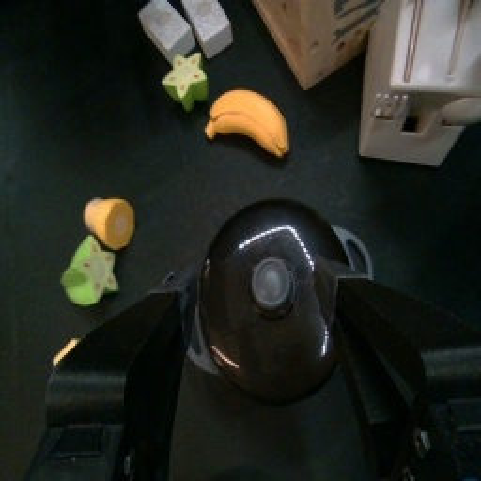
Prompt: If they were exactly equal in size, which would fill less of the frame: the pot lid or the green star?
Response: the green star

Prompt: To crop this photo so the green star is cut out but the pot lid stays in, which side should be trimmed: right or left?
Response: left

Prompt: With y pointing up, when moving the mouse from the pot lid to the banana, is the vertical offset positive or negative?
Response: positive

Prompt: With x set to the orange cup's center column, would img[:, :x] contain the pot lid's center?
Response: no

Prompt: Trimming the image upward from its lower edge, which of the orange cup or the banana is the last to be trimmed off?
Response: the banana

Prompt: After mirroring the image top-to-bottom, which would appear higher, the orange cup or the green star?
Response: the orange cup

